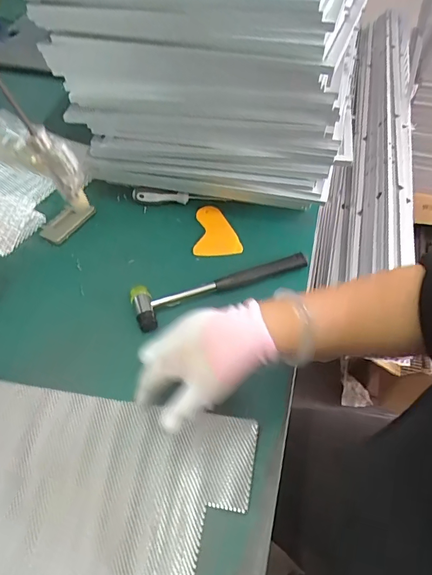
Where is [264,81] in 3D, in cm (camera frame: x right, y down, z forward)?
(5.2, -22.0, 45.3)

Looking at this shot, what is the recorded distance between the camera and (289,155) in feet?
1.79

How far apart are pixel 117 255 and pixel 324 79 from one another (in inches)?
13.86

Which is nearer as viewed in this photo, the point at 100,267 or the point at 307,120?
the point at 307,120

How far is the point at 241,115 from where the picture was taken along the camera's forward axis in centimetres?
50.5

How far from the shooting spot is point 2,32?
107.4cm

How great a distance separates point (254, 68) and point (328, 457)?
486 millimetres

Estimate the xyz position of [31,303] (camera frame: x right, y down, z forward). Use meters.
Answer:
(-0.254, 0.023, 0.583)

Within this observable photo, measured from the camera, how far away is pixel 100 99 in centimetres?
52.9

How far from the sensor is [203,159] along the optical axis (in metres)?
0.57

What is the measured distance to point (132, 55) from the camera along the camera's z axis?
0.46 meters

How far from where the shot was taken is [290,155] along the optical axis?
54.5 cm

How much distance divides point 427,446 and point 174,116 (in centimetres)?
44.1

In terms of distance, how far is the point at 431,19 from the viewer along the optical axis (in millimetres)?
1447

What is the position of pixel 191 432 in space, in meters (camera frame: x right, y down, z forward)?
(-0.027, 0.157, 0.458)

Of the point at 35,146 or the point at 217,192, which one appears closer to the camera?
the point at 35,146

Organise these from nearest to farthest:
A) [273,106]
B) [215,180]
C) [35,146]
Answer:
[35,146], [273,106], [215,180]

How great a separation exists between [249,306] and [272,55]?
0.814 feet

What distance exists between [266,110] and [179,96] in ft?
0.34

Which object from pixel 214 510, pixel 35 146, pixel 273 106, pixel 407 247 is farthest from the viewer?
pixel 407 247

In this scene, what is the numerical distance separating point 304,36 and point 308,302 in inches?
9.83

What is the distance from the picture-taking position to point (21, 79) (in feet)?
2.89

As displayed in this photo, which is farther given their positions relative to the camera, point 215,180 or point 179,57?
point 215,180
